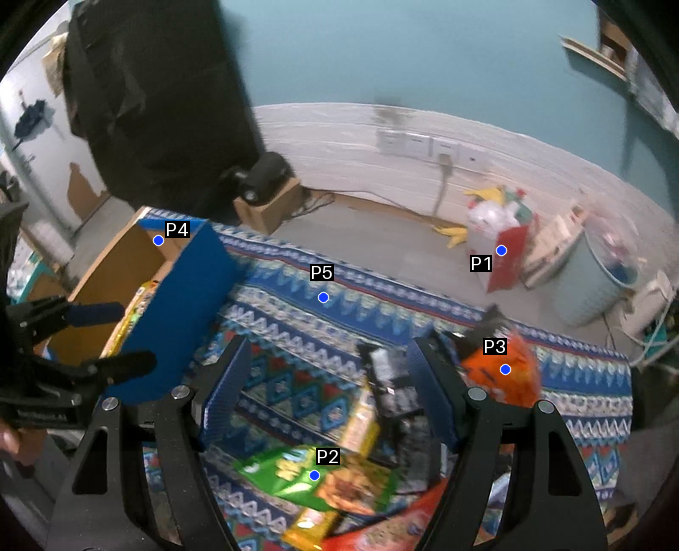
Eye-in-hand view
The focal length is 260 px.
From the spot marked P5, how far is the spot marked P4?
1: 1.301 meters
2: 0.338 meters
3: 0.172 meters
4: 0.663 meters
2: 0.338 meters

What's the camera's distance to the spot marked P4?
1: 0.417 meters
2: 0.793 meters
1: 0.417 meters

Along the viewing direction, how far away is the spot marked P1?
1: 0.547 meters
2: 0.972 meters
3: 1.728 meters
1: 0.547 meters

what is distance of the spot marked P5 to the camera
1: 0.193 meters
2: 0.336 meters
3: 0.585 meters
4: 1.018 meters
2: 0.336 meters

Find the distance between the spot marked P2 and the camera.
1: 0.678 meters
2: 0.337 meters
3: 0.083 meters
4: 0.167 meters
4: 0.167 meters

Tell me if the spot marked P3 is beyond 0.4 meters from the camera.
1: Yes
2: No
2: No

